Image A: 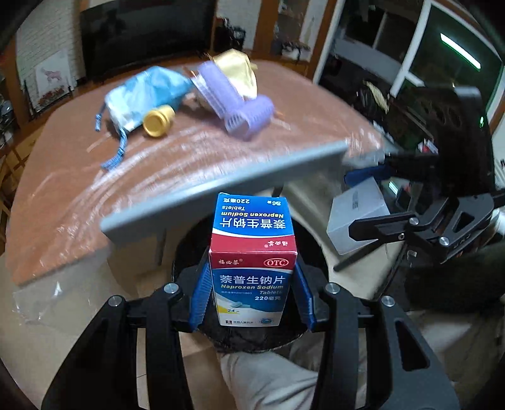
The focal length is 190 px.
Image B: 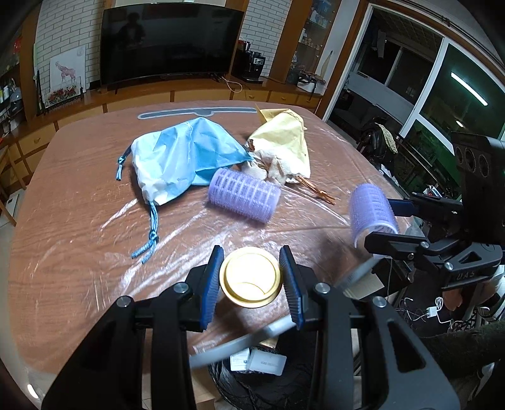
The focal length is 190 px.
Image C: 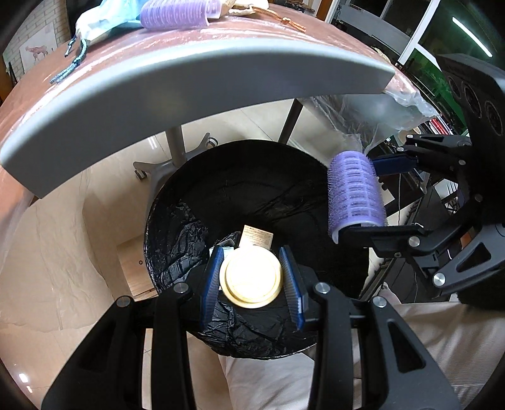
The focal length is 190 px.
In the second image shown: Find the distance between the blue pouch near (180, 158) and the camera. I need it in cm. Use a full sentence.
The blue pouch near (180, 158) has a depth from the camera of 17.5 cm.
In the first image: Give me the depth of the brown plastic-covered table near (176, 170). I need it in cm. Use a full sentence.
The scene depth at the brown plastic-covered table near (176, 170) is 17.3 cm.
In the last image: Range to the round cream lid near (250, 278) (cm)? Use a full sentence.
Along the camera's viewing axis, the round cream lid near (250, 278) is 10.0 cm out.
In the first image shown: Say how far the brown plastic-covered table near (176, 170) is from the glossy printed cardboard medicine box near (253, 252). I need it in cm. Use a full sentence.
Taking depth into account, the brown plastic-covered table near (176, 170) and the glossy printed cardboard medicine box near (253, 252) are 11.9 cm apart.
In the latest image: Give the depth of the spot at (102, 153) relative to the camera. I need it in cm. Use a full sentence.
From the lens, the spot at (102, 153) is about 6.5 cm away.
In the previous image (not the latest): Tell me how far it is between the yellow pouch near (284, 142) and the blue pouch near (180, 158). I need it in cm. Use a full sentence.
The distance from the yellow pouch near (284, 142) to the blue pouch near (180, 158) is 13.4 cm.
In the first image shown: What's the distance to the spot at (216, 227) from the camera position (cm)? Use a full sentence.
The spot at (216, 227) has a depth from the camera of 10.6 cm.
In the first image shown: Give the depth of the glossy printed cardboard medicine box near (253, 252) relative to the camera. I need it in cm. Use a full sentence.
Measured from the camera, the glossy printed cardboard medicine box near (253, 252) is 9.6 cm away.
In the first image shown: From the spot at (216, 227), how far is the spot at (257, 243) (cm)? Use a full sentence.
Between the spot at (216, 227) and the spot at (257, 243), the distance is 2.4 cm.
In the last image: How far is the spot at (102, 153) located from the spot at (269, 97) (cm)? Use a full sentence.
The segment joining the spot at (102, 153) and the spot at (269, 97) has a length of 8.8 cm.
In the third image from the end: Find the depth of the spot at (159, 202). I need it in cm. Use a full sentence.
The camera sees the spot at (159, 202) at a depth of 13.3 cm.
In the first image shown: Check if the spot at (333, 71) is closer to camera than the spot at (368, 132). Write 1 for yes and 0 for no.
0
